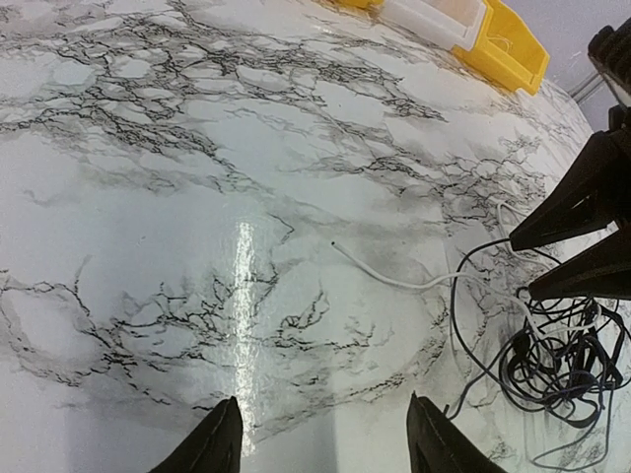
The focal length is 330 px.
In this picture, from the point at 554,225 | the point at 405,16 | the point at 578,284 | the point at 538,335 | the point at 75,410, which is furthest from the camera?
the point at 405,16

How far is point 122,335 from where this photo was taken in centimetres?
12.0

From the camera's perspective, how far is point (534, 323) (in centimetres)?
20.6

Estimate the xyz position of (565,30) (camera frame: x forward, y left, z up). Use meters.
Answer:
(0.464, -0.506, 0.443)

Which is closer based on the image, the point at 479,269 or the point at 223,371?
the point at 223,371

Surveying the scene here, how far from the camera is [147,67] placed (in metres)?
0.18

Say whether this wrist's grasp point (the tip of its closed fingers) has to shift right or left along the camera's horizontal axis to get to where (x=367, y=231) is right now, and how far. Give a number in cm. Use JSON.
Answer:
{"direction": "right", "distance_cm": 2.5}

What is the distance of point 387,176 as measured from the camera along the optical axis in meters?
0.21

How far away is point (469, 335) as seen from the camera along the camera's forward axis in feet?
0.60

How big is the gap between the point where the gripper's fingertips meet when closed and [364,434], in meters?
0.06

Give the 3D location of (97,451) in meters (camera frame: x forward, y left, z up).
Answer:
(0.095, 0.091, -0.085)

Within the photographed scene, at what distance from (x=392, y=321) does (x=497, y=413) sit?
3.79 inches

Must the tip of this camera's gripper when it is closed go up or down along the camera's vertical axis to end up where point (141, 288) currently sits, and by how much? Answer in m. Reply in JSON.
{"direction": "up", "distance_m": 0.033}

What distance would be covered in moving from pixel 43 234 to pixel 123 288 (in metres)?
0.05

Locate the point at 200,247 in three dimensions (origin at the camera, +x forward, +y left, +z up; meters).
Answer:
(0.149, 0.057, -0.002)

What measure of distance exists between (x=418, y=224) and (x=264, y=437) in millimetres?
151

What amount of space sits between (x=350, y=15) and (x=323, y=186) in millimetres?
246

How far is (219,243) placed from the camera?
0.502ft

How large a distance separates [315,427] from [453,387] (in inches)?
3.26

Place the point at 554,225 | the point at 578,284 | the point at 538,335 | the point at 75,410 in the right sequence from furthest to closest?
the point at 538,335, the point at 554,225, the point at 578,284, the point at 75,410

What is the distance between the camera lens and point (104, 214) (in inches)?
5.36

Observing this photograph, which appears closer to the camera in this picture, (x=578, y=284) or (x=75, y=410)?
(x=75, y=410)

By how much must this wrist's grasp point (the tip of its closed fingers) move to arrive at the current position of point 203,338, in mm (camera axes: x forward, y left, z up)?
(40, 52, 12)

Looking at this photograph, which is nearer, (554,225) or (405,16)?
(554,225)

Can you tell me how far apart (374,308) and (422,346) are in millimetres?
35

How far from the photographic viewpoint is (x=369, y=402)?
0.482 ft

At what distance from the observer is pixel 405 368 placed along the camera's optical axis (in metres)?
0.16
